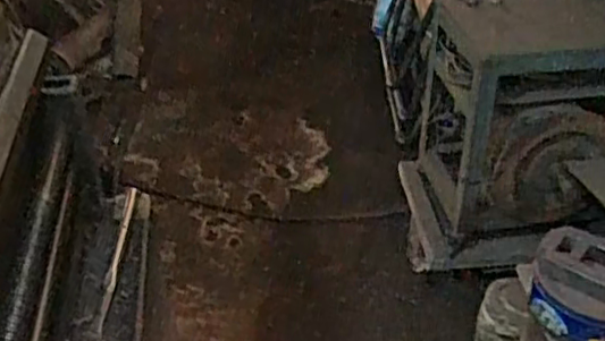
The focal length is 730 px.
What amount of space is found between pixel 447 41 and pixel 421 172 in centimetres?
34.2

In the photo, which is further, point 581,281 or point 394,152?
point 394,152

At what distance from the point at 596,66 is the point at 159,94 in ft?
4.855

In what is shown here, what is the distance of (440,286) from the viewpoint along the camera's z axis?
174.8 centimetres

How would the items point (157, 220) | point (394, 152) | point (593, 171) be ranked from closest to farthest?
1. point (593, 171)
2. point (157, 220)
3. point (394, 152)

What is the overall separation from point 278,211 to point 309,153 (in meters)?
0.298

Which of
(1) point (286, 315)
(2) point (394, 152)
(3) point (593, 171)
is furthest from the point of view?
(2) point (394, 152)

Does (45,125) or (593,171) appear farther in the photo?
(593,171)

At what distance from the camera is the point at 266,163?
2268 millimetres

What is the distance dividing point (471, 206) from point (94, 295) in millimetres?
910

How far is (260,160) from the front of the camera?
225.8 cm

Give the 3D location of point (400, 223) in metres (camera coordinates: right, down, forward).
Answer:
(0.274, 0.149, 2.034)

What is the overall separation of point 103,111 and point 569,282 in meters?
1.940

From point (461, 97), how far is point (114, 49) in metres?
1.471

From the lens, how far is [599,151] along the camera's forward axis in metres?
1.710

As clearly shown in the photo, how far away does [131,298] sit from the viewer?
1177mm

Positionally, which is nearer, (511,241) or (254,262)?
(511,241)

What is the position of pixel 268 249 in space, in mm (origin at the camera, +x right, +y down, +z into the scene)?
(-92, 216, 1997)

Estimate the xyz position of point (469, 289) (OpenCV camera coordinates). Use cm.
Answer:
(39.4, 28.2, 171.2)

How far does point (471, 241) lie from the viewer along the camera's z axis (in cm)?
175.5

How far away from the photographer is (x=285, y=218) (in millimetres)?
2126

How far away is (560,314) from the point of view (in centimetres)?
107.6

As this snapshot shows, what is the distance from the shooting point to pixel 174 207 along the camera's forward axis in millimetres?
2062
